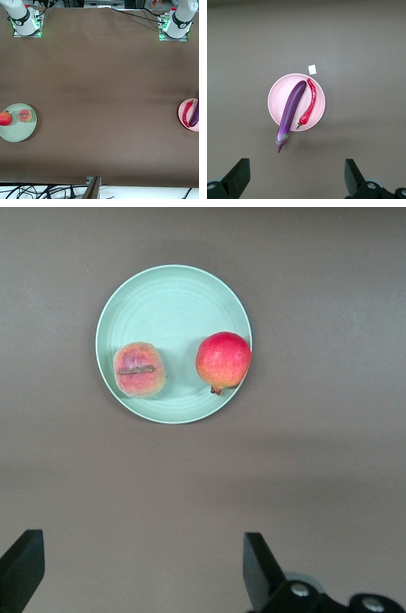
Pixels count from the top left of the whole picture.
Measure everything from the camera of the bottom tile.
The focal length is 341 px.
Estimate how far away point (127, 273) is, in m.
0.497
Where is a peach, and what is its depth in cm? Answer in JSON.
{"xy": [140, 370], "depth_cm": 44.0}
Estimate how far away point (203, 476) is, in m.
0.542
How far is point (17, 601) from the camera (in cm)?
12.3
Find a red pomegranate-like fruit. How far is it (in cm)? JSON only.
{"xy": [224, 361], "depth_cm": 45.0}
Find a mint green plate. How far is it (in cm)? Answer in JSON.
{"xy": [165, 306], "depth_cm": 50.0}
